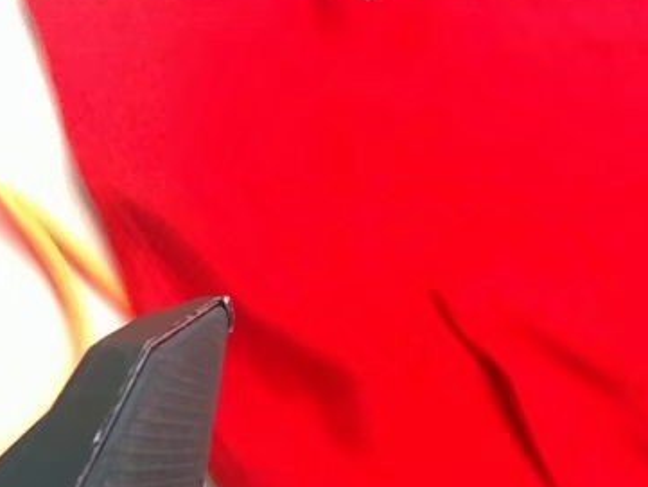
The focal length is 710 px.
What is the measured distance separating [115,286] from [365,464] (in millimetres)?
87

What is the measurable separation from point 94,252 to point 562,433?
149 mm

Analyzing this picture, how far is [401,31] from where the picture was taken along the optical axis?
0.927 feet

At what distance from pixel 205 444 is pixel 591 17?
0.917 feet

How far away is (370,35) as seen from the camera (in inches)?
10.99

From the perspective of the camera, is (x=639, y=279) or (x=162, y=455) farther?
(x=639, y=279)

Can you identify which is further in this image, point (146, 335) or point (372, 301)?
point (372, 301)

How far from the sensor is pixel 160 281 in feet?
0.691

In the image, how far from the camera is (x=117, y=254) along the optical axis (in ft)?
0.701

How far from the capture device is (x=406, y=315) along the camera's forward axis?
0.219 metres

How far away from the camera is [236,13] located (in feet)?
0.900

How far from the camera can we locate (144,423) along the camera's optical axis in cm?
7.1

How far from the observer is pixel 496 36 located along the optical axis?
28.9 centimetres

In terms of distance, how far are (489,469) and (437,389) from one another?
2.8 centimetres

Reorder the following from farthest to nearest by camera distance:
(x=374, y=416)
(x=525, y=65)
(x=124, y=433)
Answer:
(x=525, y=65) > (x=374, y=416) > (x=124, y=433)

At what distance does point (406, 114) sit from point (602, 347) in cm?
10.8

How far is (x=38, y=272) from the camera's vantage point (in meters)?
0.208

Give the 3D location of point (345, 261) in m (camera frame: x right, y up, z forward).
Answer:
(0.007, -0.006, 0.224)

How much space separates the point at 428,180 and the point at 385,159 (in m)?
0.017

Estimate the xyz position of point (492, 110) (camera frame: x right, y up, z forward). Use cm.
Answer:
(6.5, 5.1, 26.7)

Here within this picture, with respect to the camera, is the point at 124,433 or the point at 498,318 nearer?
the point at 124,433

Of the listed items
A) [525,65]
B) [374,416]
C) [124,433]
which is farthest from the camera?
[525,65]

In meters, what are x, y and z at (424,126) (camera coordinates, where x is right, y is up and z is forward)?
(0.037, 0.043, 0.257)
